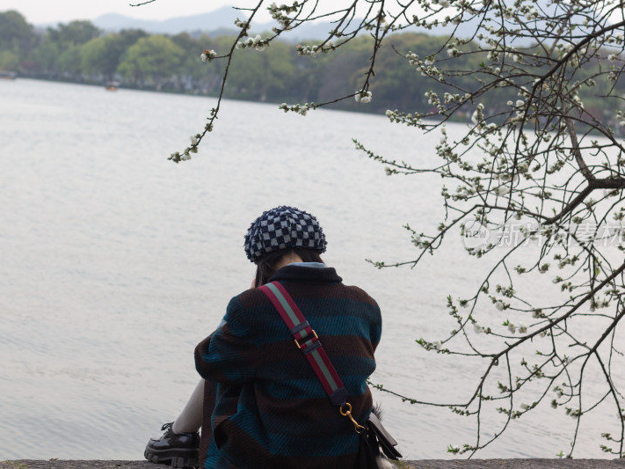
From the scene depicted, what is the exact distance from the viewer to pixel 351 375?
3.03 meters

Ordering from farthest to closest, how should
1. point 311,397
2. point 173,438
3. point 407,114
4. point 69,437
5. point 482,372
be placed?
point 482,372
point 69,437
point 407,114
point 173,438
point 311,397

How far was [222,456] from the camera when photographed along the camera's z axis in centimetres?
303

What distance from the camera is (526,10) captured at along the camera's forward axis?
4.85 metres

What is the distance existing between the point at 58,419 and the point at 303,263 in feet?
16.2

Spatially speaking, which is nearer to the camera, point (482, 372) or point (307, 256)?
point (307, 256)

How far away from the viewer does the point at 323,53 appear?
373 centimetres

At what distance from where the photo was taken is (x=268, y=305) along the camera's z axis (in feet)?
9.67

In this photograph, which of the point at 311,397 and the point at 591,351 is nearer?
the point at 311,397

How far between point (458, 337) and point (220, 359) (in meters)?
7.39

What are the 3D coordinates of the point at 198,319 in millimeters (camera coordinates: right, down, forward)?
(-1401, 1045, 10796)

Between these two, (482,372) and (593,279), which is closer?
(593,279)

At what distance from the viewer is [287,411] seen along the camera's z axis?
2955 millimetres

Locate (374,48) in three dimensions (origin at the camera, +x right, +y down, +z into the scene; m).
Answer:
(0.24, -0.72, 3.40)

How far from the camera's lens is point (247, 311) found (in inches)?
115

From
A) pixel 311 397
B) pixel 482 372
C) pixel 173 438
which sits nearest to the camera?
pixel 311 397

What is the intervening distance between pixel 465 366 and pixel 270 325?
709 cm

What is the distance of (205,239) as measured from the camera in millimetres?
16394

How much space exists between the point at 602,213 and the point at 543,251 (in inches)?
786

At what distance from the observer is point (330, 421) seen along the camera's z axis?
9.85ft

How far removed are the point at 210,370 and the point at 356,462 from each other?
608mm

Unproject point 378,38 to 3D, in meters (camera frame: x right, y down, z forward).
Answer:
(0.27, -0.81, 3.62)

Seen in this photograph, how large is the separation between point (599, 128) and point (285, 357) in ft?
7.66
